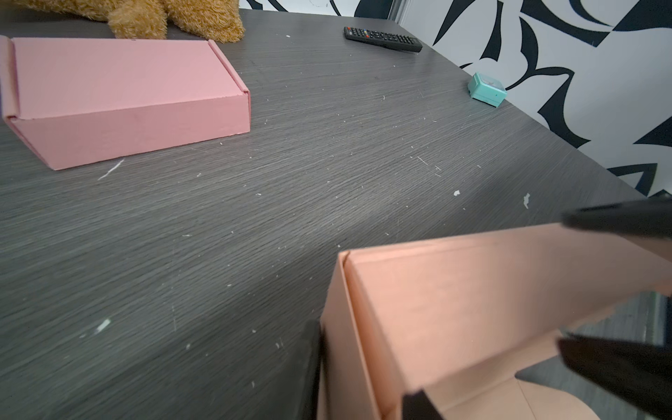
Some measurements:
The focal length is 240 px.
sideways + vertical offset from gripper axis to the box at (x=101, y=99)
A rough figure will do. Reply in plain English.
Just 18cm left and 7cm up.
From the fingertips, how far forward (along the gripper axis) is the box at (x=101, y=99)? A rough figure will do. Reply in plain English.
Estimated 13cm.
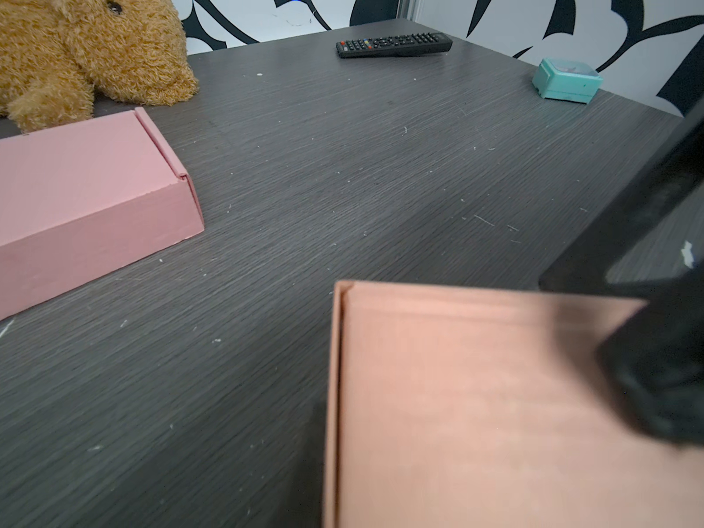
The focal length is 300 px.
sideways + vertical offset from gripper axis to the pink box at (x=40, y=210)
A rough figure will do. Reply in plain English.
Just 16cm left and 4cm up.
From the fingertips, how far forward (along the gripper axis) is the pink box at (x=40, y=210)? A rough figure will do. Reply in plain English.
Estimated 9cm.
